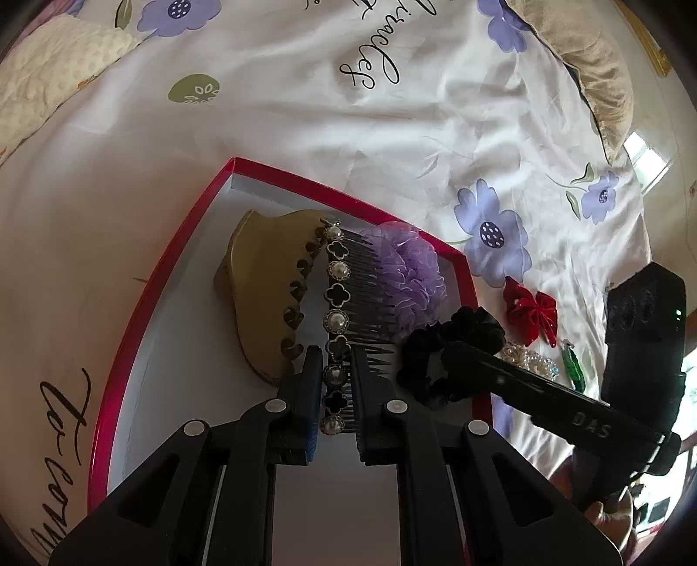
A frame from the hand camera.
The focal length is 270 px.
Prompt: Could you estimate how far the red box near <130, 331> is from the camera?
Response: Around 87 millimeters

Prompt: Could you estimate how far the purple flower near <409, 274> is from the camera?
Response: Around 169 millimeters

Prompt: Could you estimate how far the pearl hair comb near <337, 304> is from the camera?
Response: Around 125 millimeters

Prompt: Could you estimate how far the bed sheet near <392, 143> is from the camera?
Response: Around 261 millimeters

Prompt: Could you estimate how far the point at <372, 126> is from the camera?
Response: Around 251 millimeters

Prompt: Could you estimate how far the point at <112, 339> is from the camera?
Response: Around 100 millimeters

